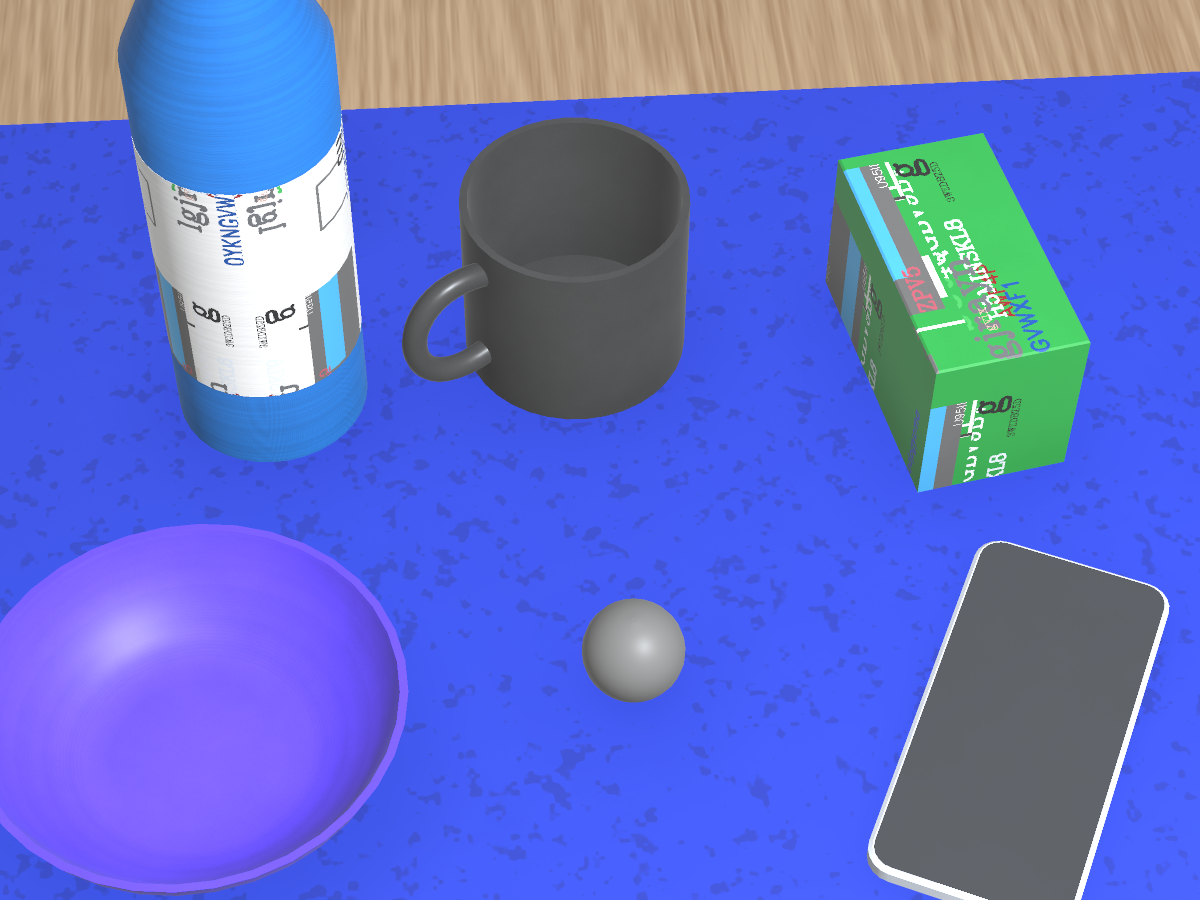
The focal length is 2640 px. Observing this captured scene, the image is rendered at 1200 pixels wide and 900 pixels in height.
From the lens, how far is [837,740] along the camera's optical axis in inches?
38.12

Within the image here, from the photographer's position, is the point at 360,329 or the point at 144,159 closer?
the point at 144,159

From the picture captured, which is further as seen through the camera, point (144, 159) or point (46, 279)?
point (46, 279)

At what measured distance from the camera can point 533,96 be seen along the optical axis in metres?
2.124

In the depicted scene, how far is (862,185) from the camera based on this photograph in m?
1.047

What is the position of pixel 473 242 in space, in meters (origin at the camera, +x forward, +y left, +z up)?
(1.017, 0.049, 0.080)

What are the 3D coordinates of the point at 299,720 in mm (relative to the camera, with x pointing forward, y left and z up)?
(967, 110, -99)

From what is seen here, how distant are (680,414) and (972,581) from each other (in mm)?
141

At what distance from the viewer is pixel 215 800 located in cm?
94.6

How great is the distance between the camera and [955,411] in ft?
3.302

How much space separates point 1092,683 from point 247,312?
1.120 ft

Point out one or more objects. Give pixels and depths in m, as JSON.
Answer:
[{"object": "phone", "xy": [1020, 731], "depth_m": 0.961}, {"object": "ball", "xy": [633, 650], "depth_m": 0.951}]

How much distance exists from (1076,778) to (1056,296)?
18.7cm

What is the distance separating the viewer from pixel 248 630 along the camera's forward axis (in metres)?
0.986

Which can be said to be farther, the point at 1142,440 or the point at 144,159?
the point at 1142,440

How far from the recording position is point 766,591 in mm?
1011

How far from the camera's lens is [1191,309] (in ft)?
3.623

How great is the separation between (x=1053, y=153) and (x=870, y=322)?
0.524 feet
